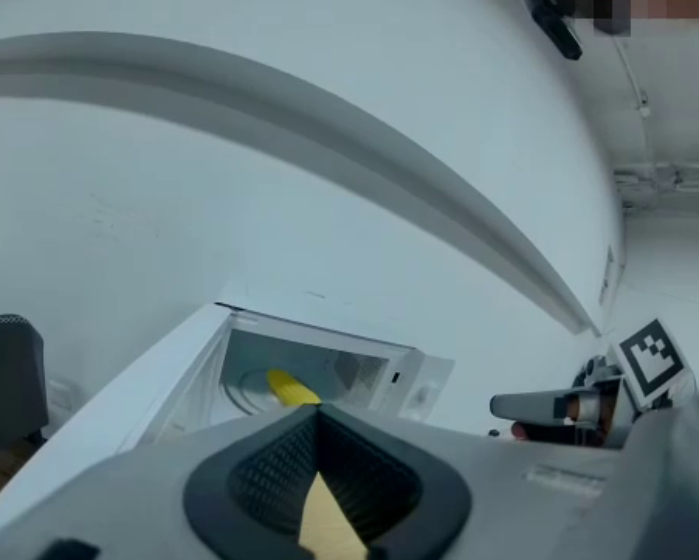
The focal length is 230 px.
<question>Give me the depth of the spot at (112, 146). Tell me briefly.</question>
<answer>Depth: 41.6 cm.</answer>
<question>Are the camera and the spot at (151, 227) separated by more than 100 cm?</question>
<answer>No.</answer>
<question>What's the z-distance of the spot at (473, 369) from the camera? Tell me briefly.</question>
<answer>Around 114.0 cm.</answer>
